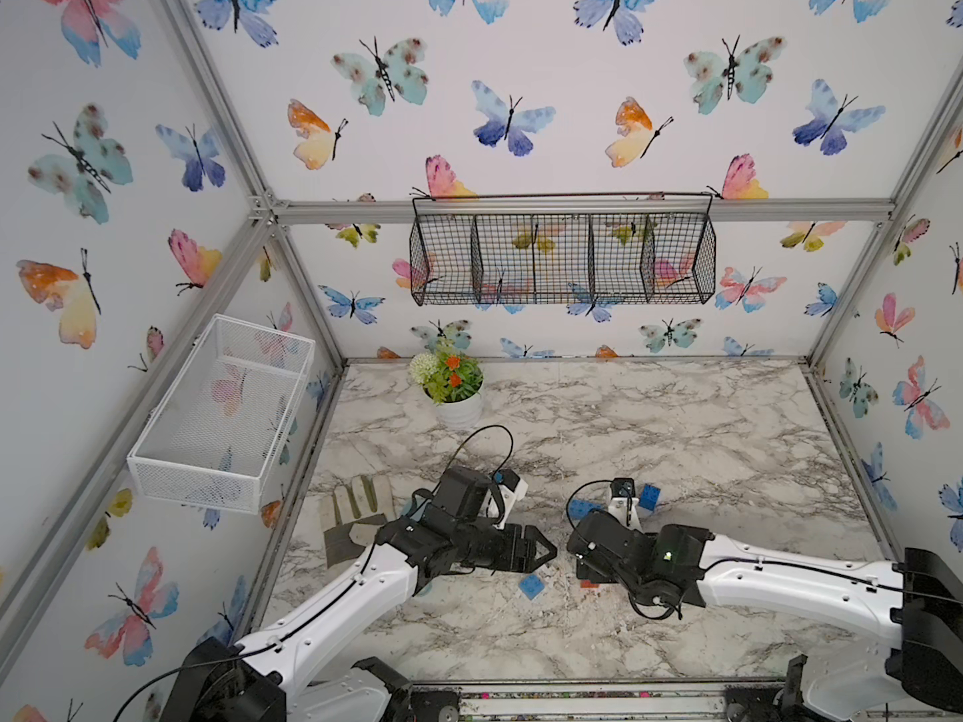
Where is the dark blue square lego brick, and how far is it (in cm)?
(651, 495), 95.8 cm
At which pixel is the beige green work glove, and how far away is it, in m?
(360, 509), 0.968 m
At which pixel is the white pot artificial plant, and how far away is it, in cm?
(454, 385), 99.2 cm
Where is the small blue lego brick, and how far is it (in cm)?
(532, 584), 87.1 cm
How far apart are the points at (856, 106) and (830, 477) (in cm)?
67.5
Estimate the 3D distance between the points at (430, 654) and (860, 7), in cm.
118.5
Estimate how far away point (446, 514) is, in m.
0.639
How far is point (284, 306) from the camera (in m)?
1.058
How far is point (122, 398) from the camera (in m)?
0.647
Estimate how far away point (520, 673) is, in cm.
79.7
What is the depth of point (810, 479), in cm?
102.6
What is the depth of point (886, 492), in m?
1.025
